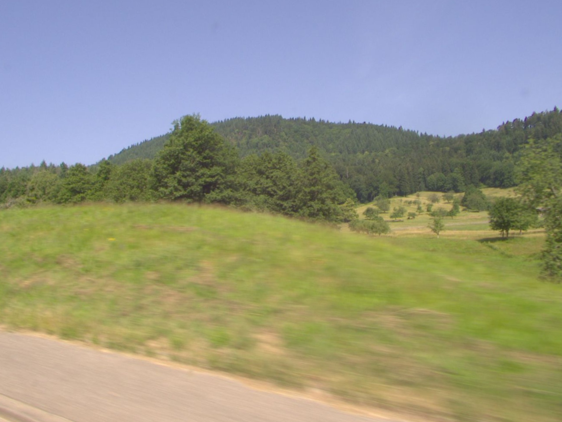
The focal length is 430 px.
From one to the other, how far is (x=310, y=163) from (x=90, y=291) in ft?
182

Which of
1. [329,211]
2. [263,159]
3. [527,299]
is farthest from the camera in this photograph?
[263,159]

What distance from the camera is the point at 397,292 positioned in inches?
206

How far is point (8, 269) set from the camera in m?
7.44

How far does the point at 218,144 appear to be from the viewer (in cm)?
5284

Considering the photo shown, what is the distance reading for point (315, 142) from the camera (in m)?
60.1

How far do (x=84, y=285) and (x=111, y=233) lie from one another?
2441 millimetres

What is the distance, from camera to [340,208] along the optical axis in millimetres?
58741

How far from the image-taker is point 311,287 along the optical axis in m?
5.49

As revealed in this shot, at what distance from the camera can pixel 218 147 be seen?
171 feet

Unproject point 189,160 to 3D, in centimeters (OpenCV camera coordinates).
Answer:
(-1097, -579, 5026)

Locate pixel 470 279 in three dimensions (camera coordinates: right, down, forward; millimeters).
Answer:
(2844, 990, 6618)

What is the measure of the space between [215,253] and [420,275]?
3229 millimetres

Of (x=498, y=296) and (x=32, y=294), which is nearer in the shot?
(x=498, y=296)

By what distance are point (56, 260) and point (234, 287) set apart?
3.99 meters

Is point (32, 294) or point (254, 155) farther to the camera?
point (254, 155)

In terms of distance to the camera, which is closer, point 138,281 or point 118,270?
point 138,281

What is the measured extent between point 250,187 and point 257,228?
59.3m

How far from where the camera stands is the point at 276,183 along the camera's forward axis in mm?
67689

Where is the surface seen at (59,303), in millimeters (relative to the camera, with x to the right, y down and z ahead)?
(-3130, 1248, 5809)

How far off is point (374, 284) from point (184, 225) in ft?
17.5

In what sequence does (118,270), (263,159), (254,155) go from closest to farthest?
(118,270), (263,159), (254,155)

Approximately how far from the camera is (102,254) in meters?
7.34
